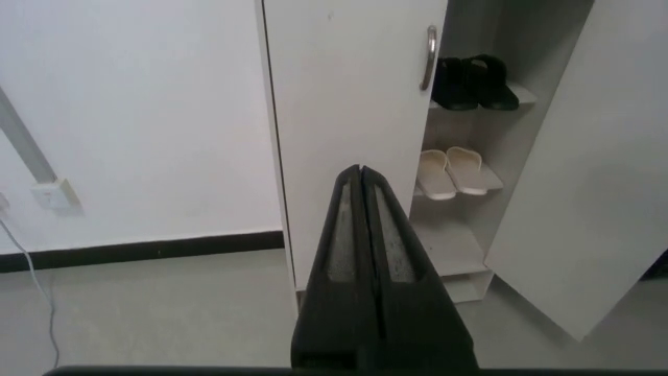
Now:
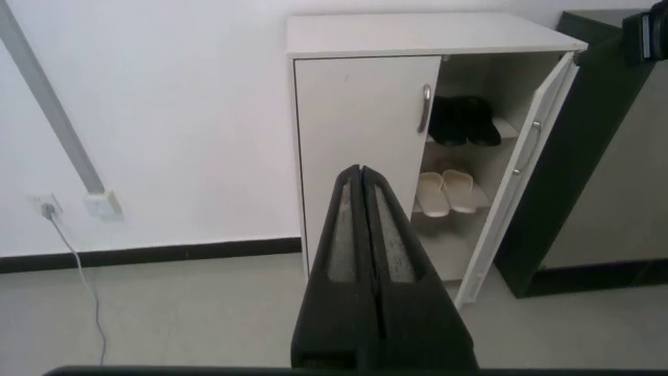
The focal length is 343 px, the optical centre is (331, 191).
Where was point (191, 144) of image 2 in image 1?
[154, 122]
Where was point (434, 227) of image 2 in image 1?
[437, 213]
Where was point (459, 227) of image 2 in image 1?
[465, 213]
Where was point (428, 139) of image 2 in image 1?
[432, 104]
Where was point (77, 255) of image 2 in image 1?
[29, 255]
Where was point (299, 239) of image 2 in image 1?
[280, 233]
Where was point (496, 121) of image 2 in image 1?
[510, 85]
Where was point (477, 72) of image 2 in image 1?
[484, 33]
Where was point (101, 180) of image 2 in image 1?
[52, 166]
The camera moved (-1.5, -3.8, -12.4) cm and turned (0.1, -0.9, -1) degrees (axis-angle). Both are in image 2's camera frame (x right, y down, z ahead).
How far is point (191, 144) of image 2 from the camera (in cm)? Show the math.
Match in image 1: (154, 122)
Lens distortion: small
Corrected for the turn = (154, 122) rotated by (-0.1, 0.9, 1) degrees = (162, 120)
Disparity in x = 162 − 191 = -29 px
Pixels from centre = 162 − 331 = -169 px
Depth = (focal length × move right − pixels from centre × move ahead) / disparity = (343 × (-1.5) − (-169) × (-12.4)) / (-29) = (-514.5 − 2095.6) / (-29) = -2610.1 / (-29) = 90.0 cm
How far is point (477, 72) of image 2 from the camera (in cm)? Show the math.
Match in image 1: (484, 33)
Lens distortion: small
Corrected for the turn = (484, 33) rotated by (-0.1, 0.9, 1) degrees = (493, 35)
Disparity in y = 35 − 72 = -37 px
Pixels from centre = 35 − 191 = -156 px
Depth = (focal length × move down − pixels from centre × move ahead) / disparity = (343 × (-3.8) − (-156) × (-12.4)) / (-37) = (-1303.4 − 1934.4) / (-37) = -3237.8 / (-37) = 87.5 cm
